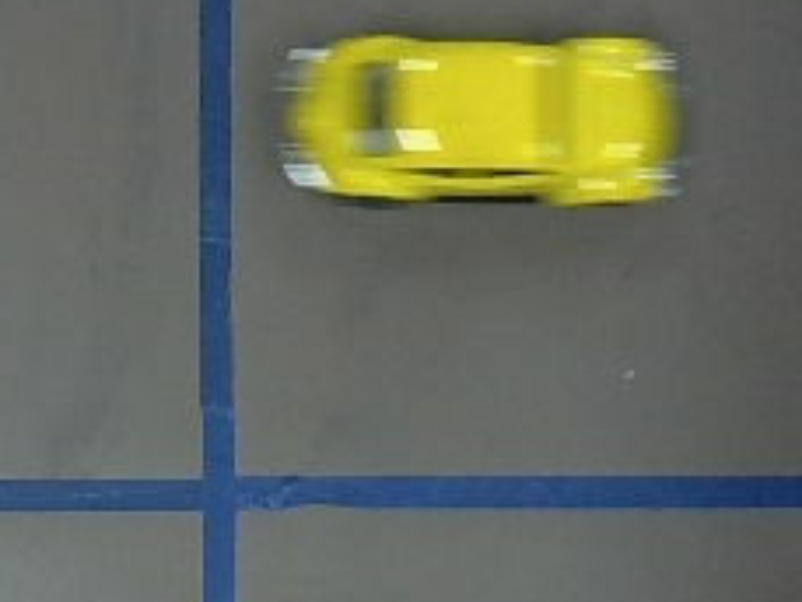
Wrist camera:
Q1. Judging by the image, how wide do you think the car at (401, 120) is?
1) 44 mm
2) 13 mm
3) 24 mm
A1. 1)

